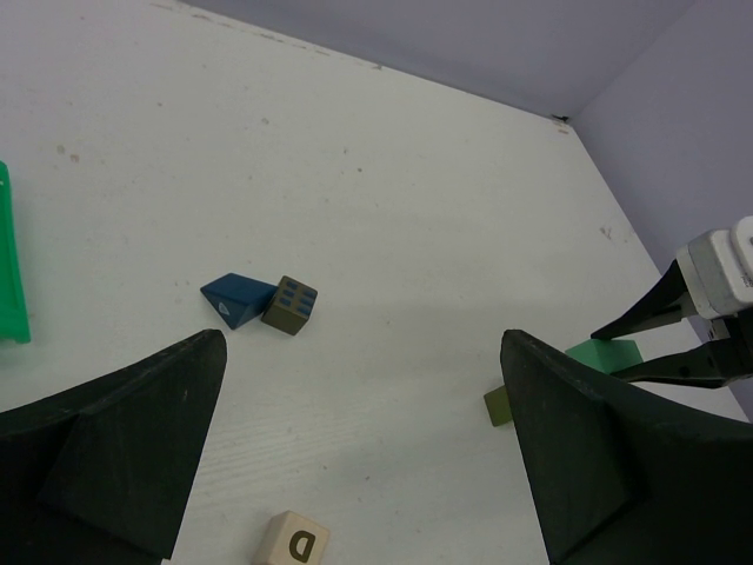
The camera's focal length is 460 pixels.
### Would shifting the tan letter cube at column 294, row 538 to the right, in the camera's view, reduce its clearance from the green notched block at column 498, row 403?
Yes.

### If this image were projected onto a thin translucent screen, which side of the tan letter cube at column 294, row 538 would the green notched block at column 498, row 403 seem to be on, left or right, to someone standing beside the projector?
Right.

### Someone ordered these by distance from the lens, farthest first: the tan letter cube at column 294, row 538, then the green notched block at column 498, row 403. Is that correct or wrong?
Wrong.

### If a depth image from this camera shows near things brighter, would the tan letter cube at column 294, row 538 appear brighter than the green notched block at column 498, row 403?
Yes.

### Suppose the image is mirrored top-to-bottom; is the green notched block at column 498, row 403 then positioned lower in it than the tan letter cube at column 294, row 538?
Yes.

